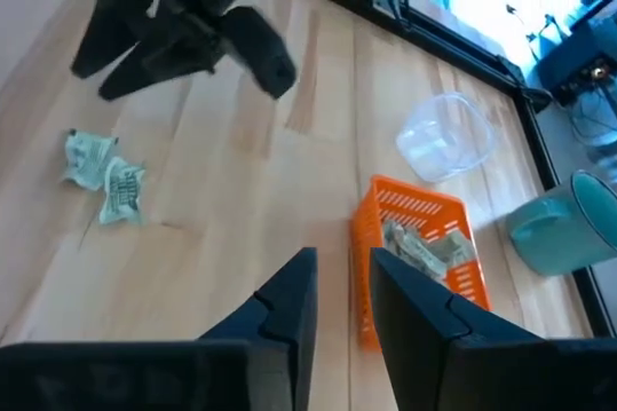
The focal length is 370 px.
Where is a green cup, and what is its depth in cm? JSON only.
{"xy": [571, 228], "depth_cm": 40.8}
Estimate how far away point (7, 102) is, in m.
0.27
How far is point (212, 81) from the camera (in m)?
0.37
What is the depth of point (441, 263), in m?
0.34
